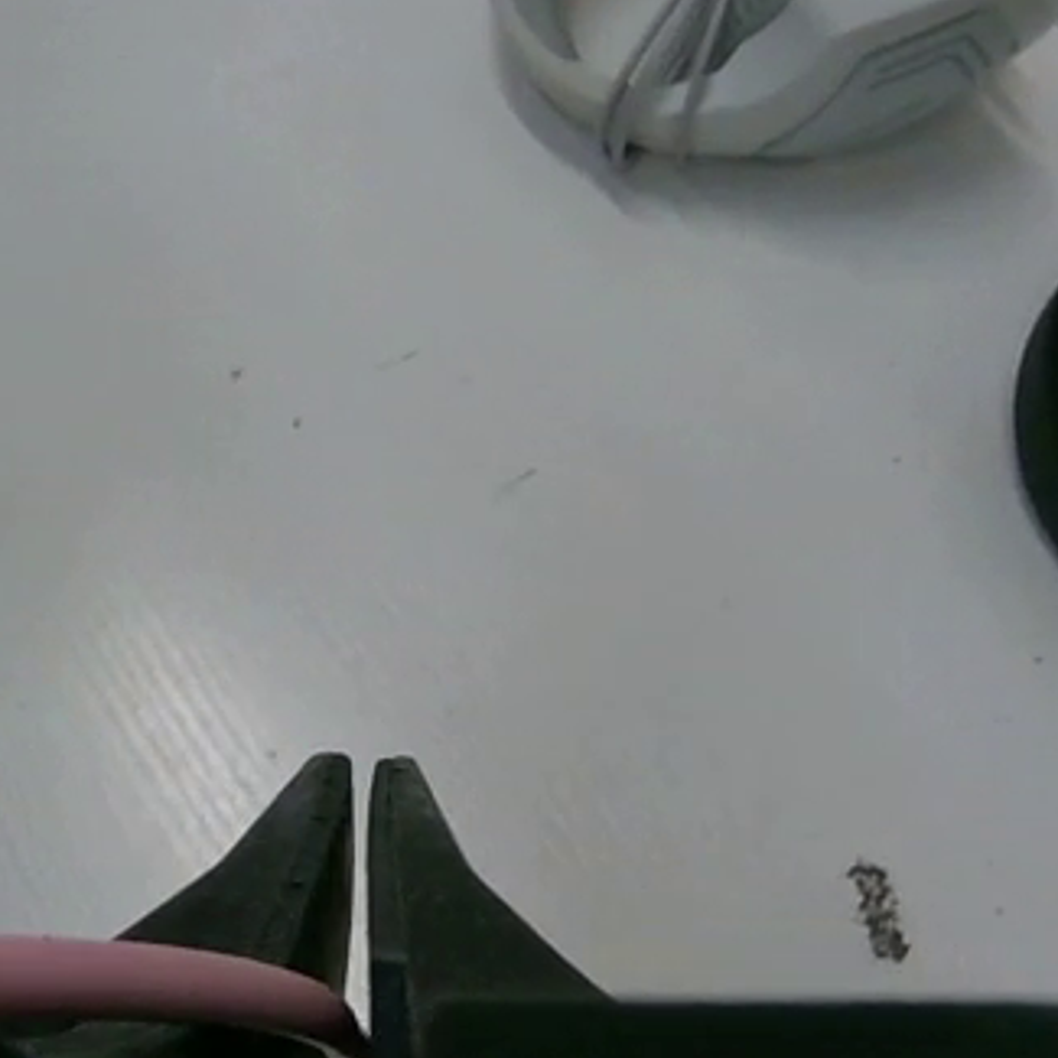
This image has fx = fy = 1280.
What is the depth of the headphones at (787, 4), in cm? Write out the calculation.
True size: about 19.2 cm
Edges: (493, 4), (1053, 4)
Apparent size = 1053 - 493 = 560 px
Distance from the camera = focal length * true size / apparent size = 1280 * 19.2 / 560 = 43.9 cm
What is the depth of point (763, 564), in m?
0.41
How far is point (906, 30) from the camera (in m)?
0.41
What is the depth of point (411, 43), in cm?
52.2
